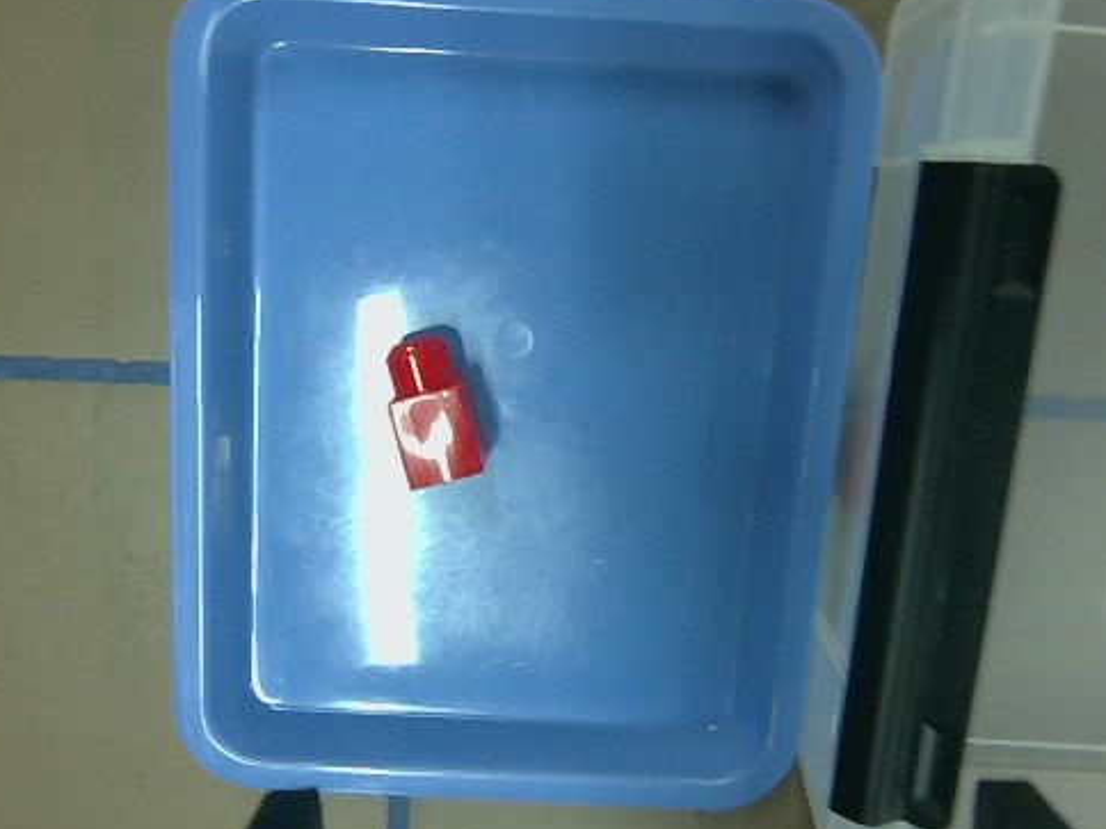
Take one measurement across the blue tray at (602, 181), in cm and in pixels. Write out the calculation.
Actual size ≈ 25.9 cm
Edges: (173, 369), (841, 401)
Size in the image = sqrt((841 - 173)^2 + (401 - 369)^2) = 669 px
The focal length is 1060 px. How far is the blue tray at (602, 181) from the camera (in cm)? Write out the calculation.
Depth = focal length * actual size / size in the image = 1060 * 25.9 / 669 = 41.0 cm
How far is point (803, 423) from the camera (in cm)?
41.5
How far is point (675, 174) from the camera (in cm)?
42.3
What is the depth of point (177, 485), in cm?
41.7
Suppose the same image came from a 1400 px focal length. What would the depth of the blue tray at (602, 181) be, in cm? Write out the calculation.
Depth = focal length * actual size / size in the image = 1400 * 25.9 / 669 = 54.2 cm
